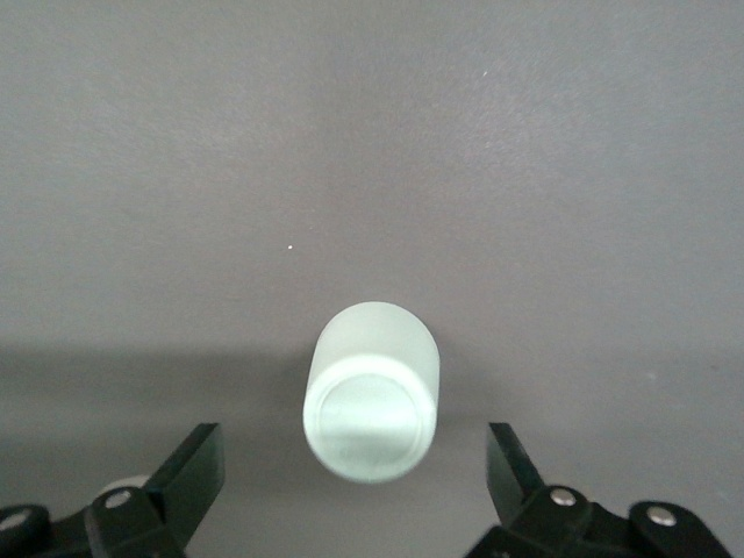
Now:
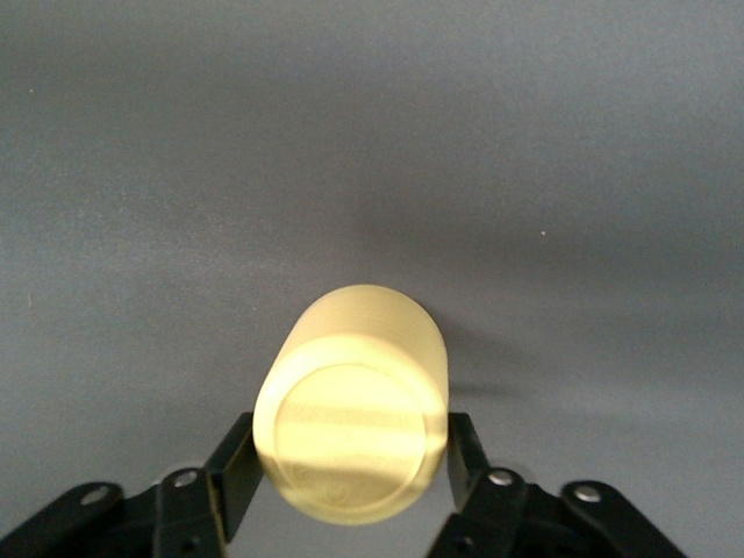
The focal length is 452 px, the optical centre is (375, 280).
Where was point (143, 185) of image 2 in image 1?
out of view
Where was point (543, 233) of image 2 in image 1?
out of view
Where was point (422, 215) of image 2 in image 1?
out of view
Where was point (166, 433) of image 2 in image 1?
out of view
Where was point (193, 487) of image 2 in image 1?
on the gripper
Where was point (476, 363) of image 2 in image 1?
out of view
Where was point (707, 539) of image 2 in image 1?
[645, 28]
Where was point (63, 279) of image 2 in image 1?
out of view
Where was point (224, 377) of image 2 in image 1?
out of view
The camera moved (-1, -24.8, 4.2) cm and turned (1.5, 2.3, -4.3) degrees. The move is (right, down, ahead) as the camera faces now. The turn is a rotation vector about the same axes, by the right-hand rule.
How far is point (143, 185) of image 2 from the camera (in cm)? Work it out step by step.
In image 1: out of view, so can't triangulate
Depth ~ 20.5 cm
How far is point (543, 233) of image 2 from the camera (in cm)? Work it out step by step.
In image 1: out of view, so can't triangulate
Depth ~ 20.7 cm
